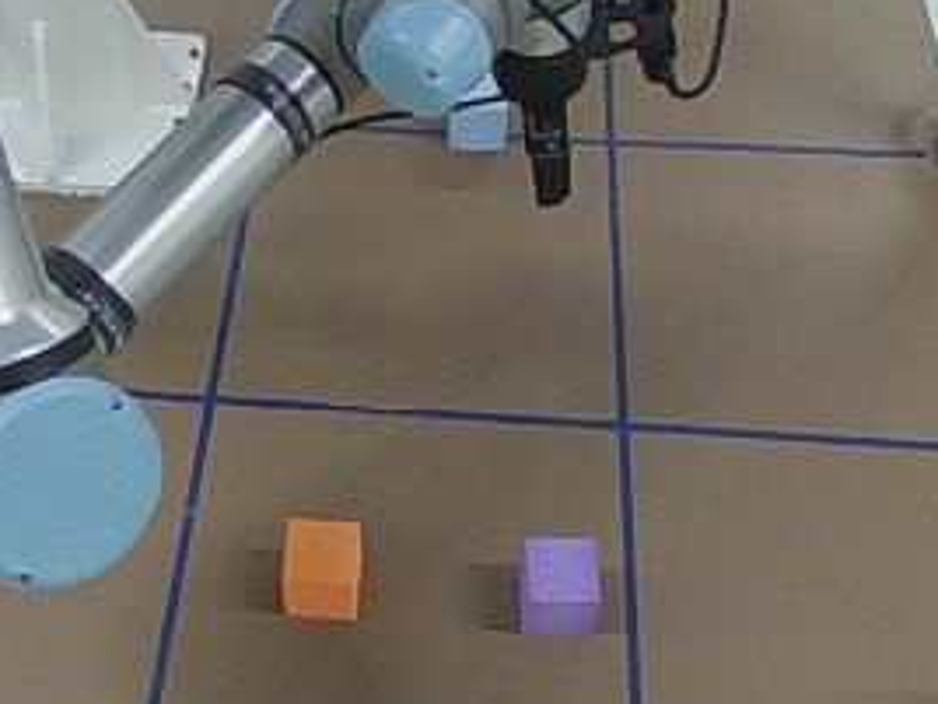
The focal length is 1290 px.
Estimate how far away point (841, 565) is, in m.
1.147
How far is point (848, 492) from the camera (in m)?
1.189
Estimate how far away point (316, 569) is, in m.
1.071
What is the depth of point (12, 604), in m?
1.119
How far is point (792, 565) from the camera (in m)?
1.145
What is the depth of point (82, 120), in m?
1.413
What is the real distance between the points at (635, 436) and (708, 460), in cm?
7.2
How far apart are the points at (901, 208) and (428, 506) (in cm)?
64.4
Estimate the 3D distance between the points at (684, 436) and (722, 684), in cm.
25.5
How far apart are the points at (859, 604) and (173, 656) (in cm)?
59.3
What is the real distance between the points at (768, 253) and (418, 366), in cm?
40.2
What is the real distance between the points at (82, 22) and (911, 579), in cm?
96.7
